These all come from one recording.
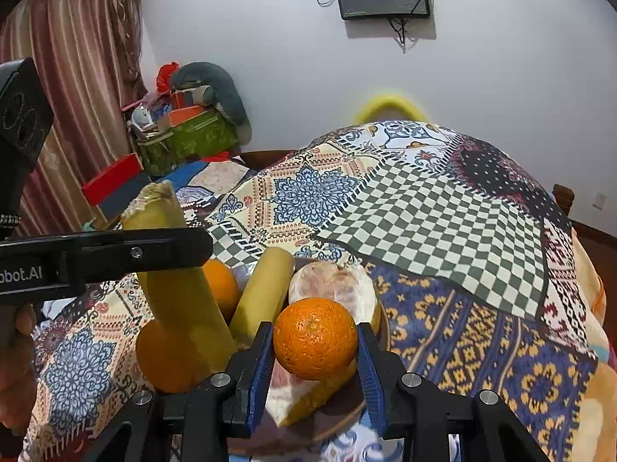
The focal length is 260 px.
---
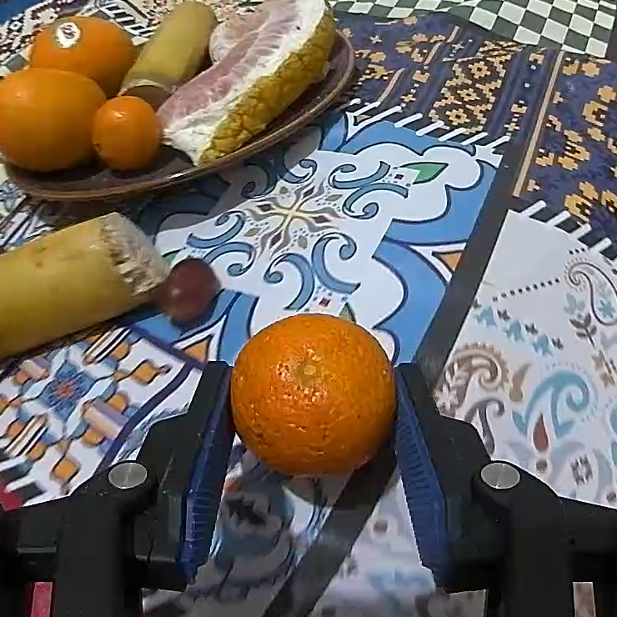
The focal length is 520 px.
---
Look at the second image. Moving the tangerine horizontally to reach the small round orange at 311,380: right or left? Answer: Right
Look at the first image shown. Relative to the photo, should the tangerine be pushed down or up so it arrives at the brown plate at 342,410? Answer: Down
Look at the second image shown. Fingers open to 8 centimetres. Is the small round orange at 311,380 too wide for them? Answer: No
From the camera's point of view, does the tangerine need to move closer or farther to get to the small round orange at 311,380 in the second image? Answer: Closer
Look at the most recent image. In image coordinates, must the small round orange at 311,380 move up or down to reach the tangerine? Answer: Up
